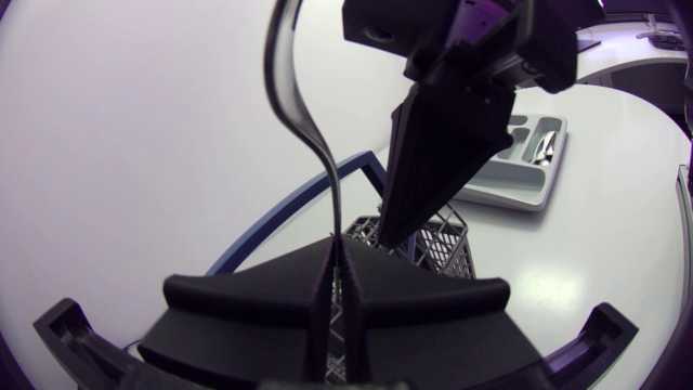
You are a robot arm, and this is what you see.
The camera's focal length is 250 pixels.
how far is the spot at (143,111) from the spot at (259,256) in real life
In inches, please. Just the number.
21

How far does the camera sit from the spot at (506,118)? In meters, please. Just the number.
0.09

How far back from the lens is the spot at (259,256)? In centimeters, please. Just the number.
63

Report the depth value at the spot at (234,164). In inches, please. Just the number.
26

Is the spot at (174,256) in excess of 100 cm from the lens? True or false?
False.

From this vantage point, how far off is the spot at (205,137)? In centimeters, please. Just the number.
61

